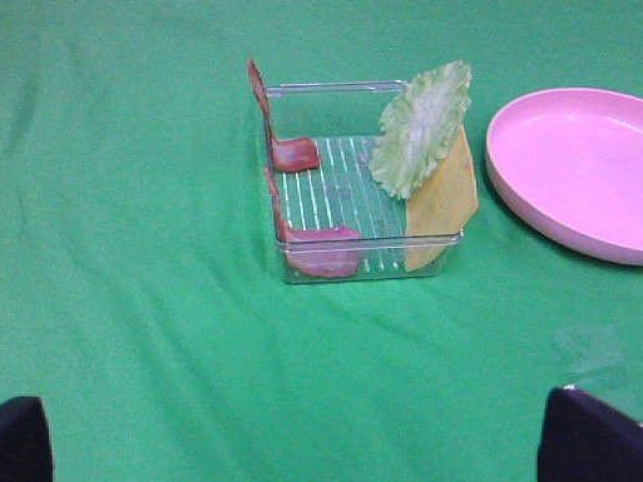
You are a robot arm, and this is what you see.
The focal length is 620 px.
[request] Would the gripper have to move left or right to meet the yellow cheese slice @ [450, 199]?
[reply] Hmm, right.
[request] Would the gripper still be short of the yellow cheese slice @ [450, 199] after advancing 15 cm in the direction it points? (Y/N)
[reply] Y
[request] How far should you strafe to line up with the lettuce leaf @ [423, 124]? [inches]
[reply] 4.3 in right, approximately.
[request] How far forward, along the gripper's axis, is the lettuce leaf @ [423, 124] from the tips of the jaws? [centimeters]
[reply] Something like 41.0 cm.
